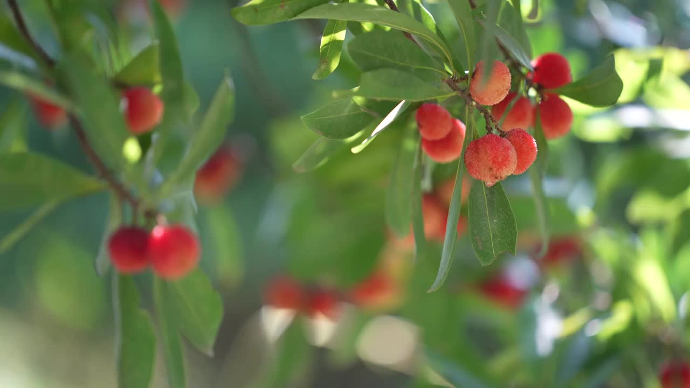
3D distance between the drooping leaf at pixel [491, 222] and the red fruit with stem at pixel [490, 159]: 0.02 meters.
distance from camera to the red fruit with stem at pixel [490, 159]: 0.34 meters.
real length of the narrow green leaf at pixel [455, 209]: 0.06 meters.
